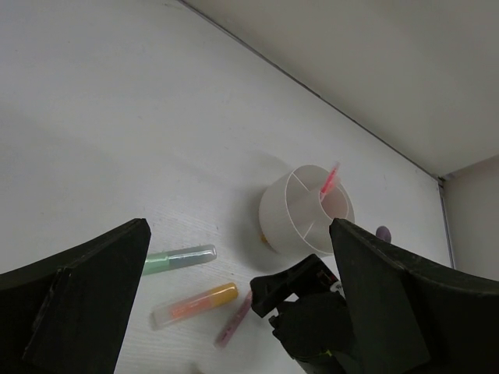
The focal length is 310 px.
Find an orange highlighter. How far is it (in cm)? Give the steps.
Position in the image: (165, 315)
Endpoints: (152, 319), (236, 288)
Size in the image = √((236 - 152)² + (319 - 288)²) = 90 px
True size ≈ 11.7 cm
Distance from the camera = focal length · true size / size in the image = 310 · 11.7 / 90 = 40.3 cm
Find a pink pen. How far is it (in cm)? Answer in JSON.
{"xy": [226, 334], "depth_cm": 41.6}
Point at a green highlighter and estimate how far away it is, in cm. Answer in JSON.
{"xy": [164, 261], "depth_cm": 39.5}
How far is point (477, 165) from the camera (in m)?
0.922
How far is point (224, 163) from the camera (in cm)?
52.0
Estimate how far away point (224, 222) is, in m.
0.480
